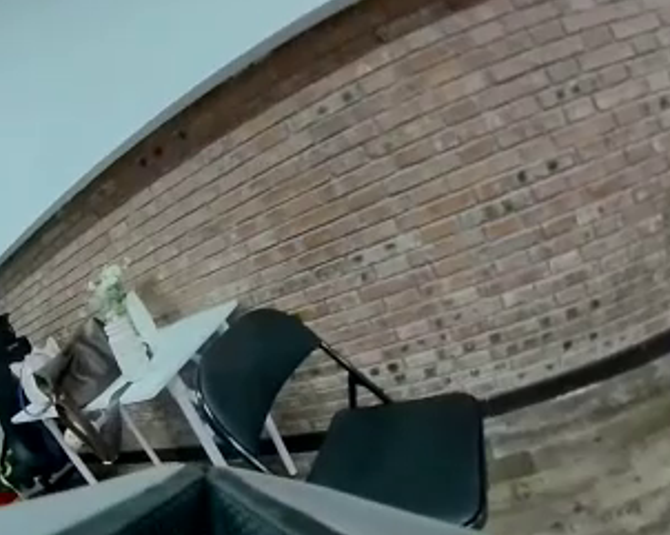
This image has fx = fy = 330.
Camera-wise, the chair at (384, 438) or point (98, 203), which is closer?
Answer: The chair at (384, 438) is the nearer one.
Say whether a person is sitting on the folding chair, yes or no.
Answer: No, the folding chair is empty.
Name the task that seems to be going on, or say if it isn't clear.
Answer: no clear task visible
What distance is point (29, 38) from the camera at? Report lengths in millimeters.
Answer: About 814 millimeters.
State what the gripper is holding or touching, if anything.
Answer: nothing visible
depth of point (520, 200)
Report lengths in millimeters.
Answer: I'd say 1051 millimeters.
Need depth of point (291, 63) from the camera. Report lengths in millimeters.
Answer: Maybe 978 millimeters.
